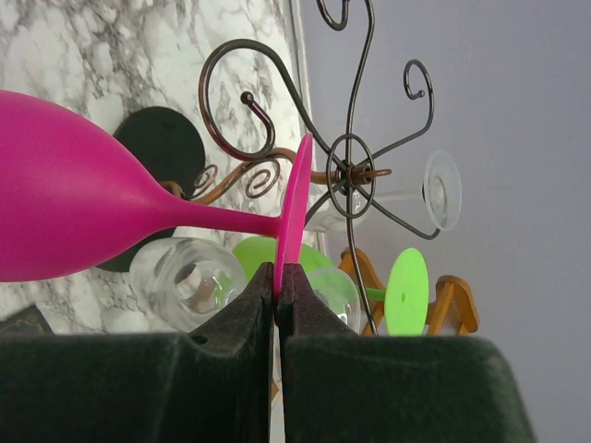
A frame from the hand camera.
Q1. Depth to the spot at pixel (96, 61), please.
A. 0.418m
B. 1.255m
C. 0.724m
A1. A

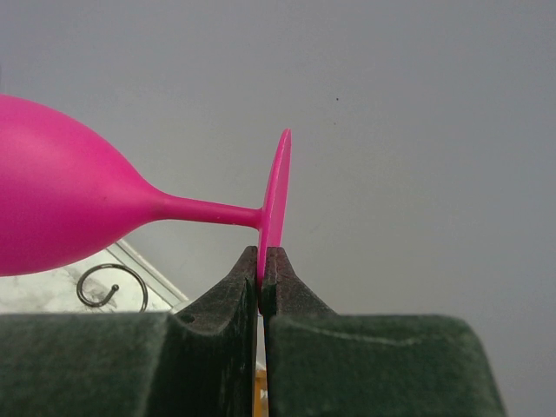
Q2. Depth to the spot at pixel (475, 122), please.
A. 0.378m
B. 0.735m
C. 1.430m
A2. A

